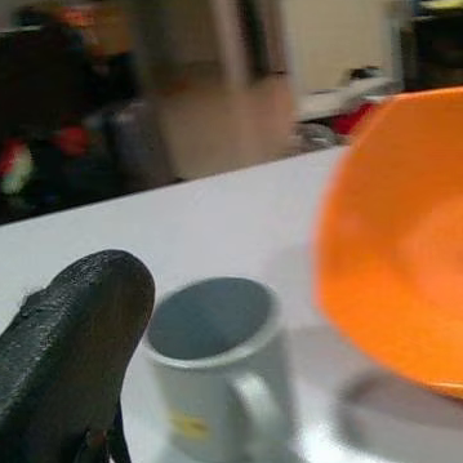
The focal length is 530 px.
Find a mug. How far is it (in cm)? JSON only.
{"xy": [248, 401], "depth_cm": 24.8}
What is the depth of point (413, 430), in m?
0.30
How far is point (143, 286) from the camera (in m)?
0.10
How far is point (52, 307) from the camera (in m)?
0.07
